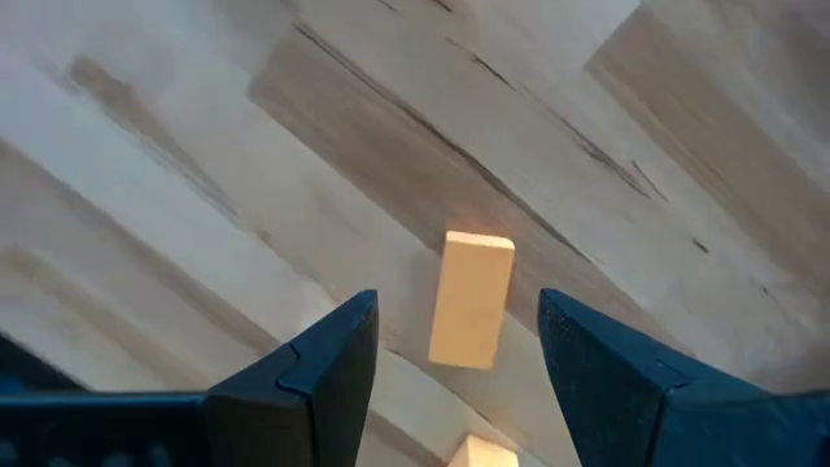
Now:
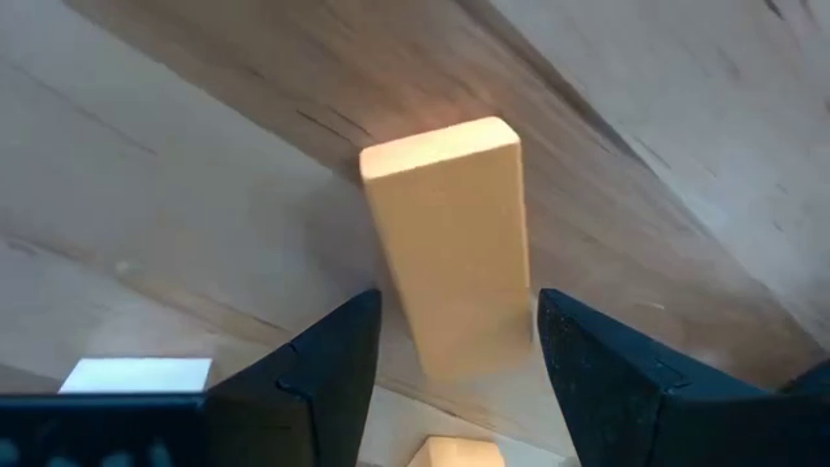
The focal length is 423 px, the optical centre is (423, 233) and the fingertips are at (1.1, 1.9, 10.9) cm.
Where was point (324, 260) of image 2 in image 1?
[415, 291]
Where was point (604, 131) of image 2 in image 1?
[573, 249]
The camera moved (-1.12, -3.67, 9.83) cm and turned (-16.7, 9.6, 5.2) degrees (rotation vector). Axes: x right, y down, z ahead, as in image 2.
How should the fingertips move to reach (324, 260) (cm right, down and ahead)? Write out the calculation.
Match in image 1: (415, 291)
Lens distortion: small
With the camera's turn undone = (415, 291) rotated by (16.7, -9.6, -5.2) degrees = (342, 170)
Parallax in y = 170 − 260 = -90 px
Pixels from centre = 170 − 233 = -63 px
Depth = (focal length × move down − pixels from centre × move ahead) / parallax = (423 × (-3.67) − (-63) × 9.83) / (-90) = (-1552.41 − (-619.29)) / (-90) = -933.12 / (-90) = 10.4 cm
Right of the camera = (x − centre x) × depth / focal length = (324 − 423) × 10.4 / 423 = -2.4 cm
Down from the camera = (y − centre y) × depth / focal length = (260 − 233) × 10.4 / 423 = 0.7 cm
Offset = (right, down, depth) − fingertips = (-2.4, 0.7, 10.4) − (1.1, 1.9, 10.9) = (-3.5, -1.2, -0.5) cm
Is that point where the fingertips would close? maybe
